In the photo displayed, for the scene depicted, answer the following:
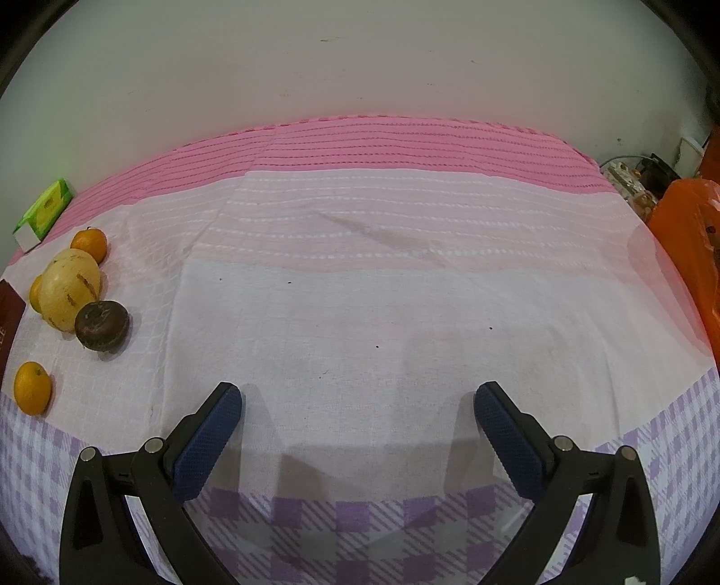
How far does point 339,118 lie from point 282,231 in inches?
9.15

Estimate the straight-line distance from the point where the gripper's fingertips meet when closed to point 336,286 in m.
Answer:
0.050

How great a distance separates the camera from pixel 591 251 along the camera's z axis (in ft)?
0.546

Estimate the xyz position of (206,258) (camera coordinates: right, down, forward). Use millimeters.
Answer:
(-86, -27, 140)

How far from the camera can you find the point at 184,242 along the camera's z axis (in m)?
0.165

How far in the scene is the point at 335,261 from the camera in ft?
0.498

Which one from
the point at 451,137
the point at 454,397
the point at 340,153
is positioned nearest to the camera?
the point at 454,397

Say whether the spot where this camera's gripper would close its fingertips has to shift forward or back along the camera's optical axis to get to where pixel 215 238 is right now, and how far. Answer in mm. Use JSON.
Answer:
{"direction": "forward", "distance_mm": 35}

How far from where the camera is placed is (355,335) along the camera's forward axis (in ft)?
0.411

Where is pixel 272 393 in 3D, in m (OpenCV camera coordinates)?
(-0.036, 0.036, 0.108)

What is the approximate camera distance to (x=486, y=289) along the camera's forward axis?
141 mm

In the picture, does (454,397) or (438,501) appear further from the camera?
(454,397)

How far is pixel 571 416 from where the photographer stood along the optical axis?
0.317ft

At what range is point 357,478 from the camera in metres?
0.090

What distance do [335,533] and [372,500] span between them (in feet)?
0.065

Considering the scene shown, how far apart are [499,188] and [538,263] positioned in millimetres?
95

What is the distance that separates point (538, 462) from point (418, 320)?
3.38 inches

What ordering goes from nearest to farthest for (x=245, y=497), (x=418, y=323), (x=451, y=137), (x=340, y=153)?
(x=245, y=497) < (x=418, y=323) < (x=340, y=153) < (x=451, y=137)

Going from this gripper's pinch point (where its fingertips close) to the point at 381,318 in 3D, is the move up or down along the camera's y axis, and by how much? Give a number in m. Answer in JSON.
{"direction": "up", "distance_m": 0.031}

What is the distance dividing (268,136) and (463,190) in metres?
0.234

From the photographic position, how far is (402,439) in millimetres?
98

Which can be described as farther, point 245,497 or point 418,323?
point 418,323

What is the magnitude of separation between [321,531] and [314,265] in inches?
5.05

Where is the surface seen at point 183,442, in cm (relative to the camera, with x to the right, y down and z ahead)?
(-5.2, 4.1, 6.3)

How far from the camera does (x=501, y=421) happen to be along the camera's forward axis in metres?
0.079

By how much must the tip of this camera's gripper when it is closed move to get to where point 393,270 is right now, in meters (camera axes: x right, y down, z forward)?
(0.018, -0.056, 0.019)

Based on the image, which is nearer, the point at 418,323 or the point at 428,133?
the point at 418,323
